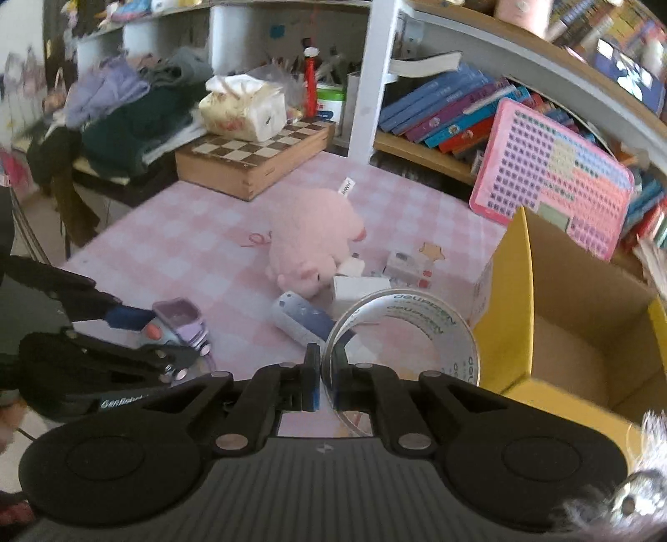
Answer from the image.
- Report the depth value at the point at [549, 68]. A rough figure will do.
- 368 mm
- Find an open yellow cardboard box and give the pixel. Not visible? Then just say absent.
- [584, 334]
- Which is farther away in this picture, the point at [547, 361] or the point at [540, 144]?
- the point at [540, 144]
